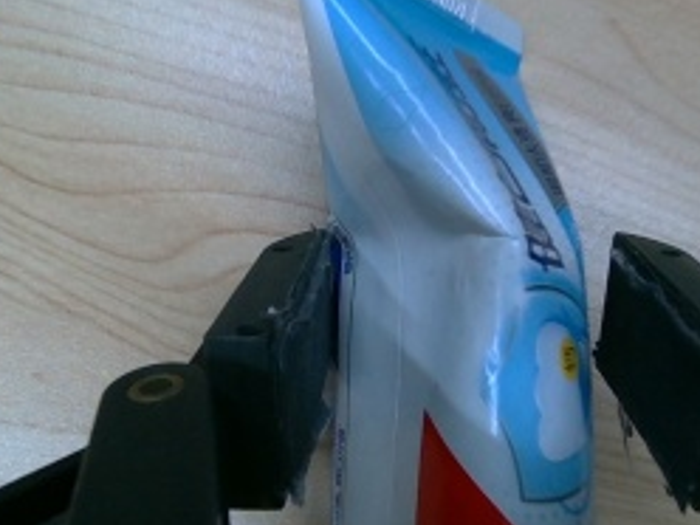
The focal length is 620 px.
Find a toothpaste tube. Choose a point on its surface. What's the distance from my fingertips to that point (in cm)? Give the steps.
Where the fingertips would meet: pixel (467, 295), depth ≈ 11.2 cm
Toothpaste tube: pixel (464, 382), depth ≈ 7.7 cm
Ahead = object depth - fingertip depth = 7.7 - 11.2 = -3.5 cm
Right of the fingertips ≈ -0.3 cm
Down from the fingertips ≈ 0.9 cm
Total distance = sqrt(ahead^2 + right^2 + down^2) = sqrt((-3.5)^2 + (-0.3)^2 + 0.9^2) = 3.6 cm
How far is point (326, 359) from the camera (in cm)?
8.6
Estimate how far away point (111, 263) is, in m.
0.112
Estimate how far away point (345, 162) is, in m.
0.076
